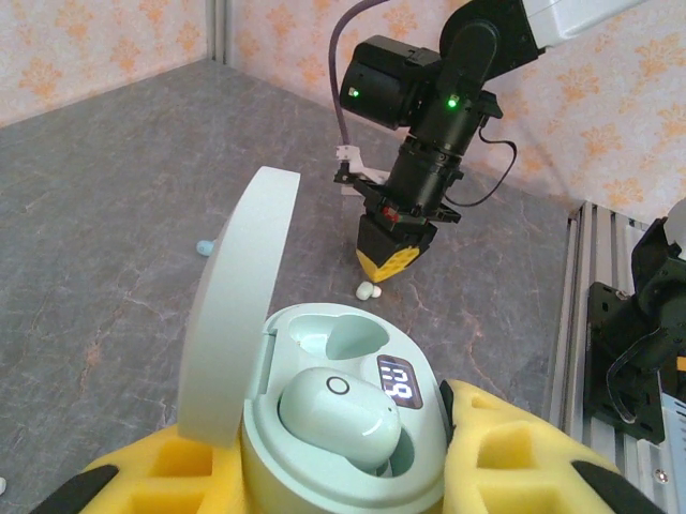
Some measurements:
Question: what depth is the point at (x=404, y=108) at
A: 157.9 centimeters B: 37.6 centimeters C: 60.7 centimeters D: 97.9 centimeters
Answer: B: 37.6 centimeters

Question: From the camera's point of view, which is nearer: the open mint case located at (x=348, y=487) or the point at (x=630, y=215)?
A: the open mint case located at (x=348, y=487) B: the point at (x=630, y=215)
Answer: A: the open mint case located at (x=348, y=487)

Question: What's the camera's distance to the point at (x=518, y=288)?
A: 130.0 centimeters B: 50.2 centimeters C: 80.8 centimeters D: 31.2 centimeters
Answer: B: 50.2 centimeters

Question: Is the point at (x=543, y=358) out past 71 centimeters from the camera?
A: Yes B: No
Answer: B: No

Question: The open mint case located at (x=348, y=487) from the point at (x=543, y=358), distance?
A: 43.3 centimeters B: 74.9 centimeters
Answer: A: 43.3 centimeters

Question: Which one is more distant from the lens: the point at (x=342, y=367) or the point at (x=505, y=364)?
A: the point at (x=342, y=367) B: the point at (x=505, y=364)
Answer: B: the point at (x=505, y=364)

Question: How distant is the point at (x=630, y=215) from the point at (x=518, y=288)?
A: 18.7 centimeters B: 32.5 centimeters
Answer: B: 32.5 centimeters

